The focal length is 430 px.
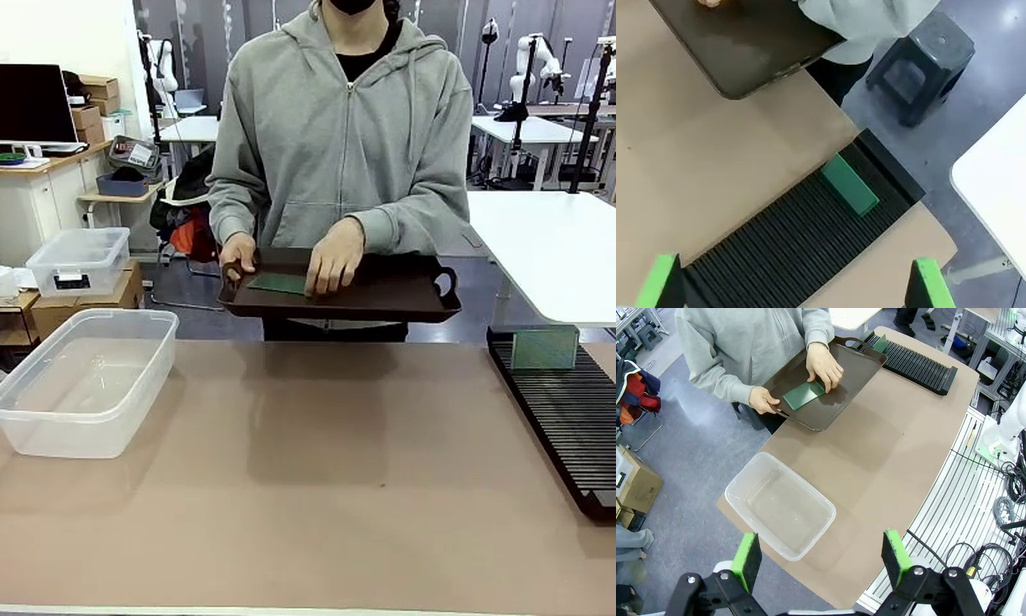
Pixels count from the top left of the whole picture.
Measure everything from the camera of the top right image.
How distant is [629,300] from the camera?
2.199 ft

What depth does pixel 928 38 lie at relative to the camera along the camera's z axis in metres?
1.658

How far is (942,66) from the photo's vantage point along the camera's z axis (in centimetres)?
161.5

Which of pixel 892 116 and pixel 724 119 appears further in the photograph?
pixel 892 116

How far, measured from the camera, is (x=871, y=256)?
2.563 ft

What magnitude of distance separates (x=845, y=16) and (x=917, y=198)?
14.56 inches

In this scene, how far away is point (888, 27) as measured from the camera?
2.317ft

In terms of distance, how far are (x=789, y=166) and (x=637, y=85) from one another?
1.210ft

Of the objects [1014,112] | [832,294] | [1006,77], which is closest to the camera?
[832,294]

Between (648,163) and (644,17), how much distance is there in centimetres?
37.2

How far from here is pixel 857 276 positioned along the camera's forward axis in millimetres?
762

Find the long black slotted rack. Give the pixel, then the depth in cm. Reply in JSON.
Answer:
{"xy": [790, 249], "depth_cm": 74.8}

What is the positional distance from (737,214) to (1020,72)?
207.1 centimetres

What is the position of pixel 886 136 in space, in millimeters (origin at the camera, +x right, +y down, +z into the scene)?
(301, -77, 1907)

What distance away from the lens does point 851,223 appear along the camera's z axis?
0.789 metres

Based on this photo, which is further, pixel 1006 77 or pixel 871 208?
pixel 1006 77

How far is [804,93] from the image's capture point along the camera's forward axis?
0.899m

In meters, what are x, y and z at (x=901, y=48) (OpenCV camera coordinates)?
(0.341, -0.441, 1.720)
